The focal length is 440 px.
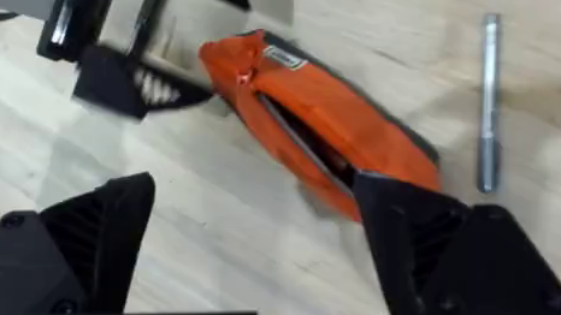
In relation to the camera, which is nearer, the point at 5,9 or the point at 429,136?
the point at 5,9

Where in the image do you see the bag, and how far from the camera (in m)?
(324, 123), 0.309 m

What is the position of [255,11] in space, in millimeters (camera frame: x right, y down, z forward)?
(-24, -141, 420)

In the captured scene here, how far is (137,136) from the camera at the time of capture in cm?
47.3

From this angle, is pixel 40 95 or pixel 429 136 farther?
pixel 40 95

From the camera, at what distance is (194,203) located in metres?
0.46

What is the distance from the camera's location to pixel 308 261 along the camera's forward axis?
0.43 metres

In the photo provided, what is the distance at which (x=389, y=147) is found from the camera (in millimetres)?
325

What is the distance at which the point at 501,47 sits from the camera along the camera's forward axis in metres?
0.36

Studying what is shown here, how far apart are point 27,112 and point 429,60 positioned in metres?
0.46

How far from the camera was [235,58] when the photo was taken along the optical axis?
0.35m

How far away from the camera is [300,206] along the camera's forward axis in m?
0.42

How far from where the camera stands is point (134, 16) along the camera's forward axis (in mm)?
462

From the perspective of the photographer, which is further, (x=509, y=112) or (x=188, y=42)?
(x=188, y=42)

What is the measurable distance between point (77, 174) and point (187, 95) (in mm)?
250

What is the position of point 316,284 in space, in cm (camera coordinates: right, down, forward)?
(3.3, 12.2, 42.6)

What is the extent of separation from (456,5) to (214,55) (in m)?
0.20

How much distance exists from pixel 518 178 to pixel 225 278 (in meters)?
0.28
